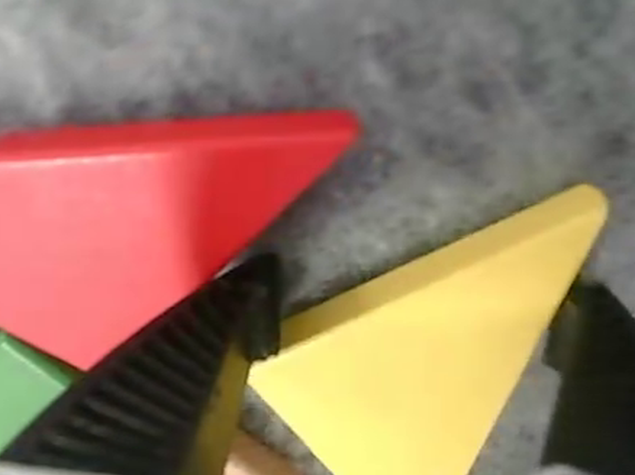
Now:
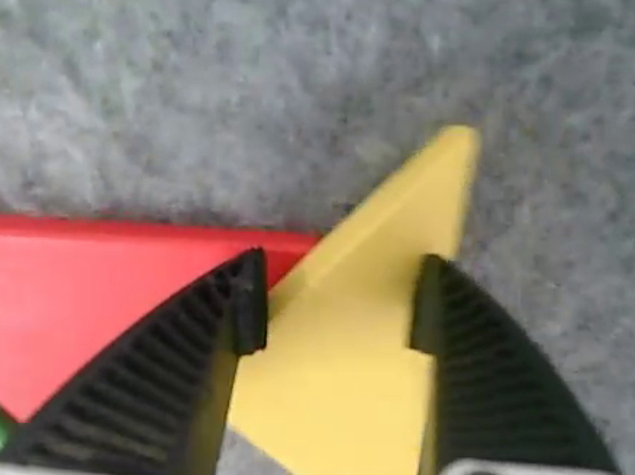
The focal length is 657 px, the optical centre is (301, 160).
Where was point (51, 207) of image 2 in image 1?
[3, 115]
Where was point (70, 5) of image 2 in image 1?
out of view
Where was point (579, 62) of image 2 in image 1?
out of view
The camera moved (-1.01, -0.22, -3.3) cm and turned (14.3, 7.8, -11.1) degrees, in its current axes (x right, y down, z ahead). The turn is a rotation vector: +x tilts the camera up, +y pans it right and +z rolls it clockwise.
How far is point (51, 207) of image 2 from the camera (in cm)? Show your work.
Match in image 1: (3, 115)
Lens distortion: small
Corrected for the turn = (3, 115) rotated by (-14.3, -7.8, 11.1) degrees = (-114, 212)
Shift in x = -114 - 51 = -165 px
Pixels from centre = -114 - 301 = -415 px
Depth = (focal length × move right - pixels from centre × move ahead) / shift = (657 × (-1.01) - (-415) × (-3.3)) / (-165) = (-663.57 - 1369.5) / (-165) = -2033.07 / (-165) = 12.3 cm
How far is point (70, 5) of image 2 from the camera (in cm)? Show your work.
Match in image 1: out of view, so can't triangulate
Estimated depth ≈ 11.7 cm
